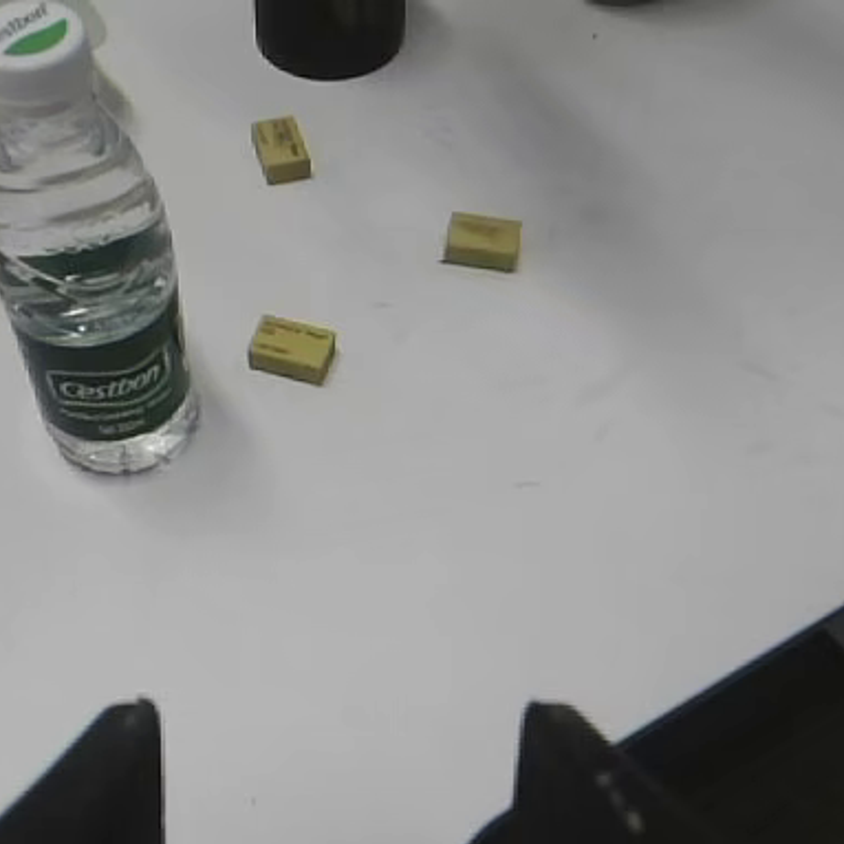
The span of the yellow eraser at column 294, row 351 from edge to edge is 33 mm.
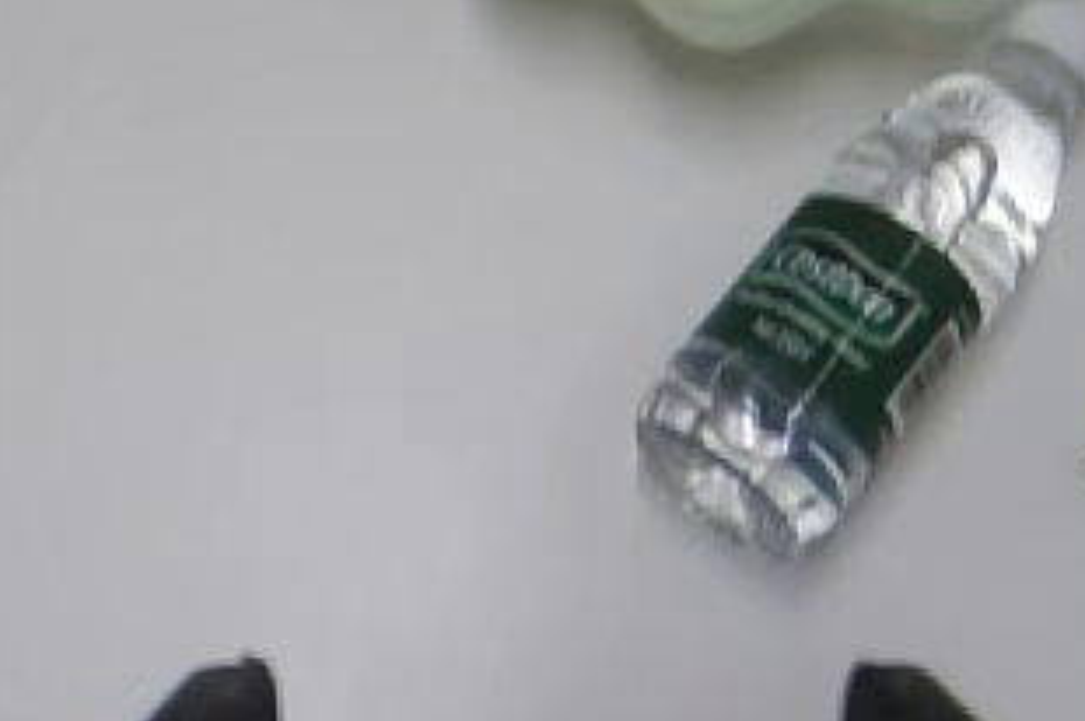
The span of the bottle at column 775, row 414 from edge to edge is 55 mm.
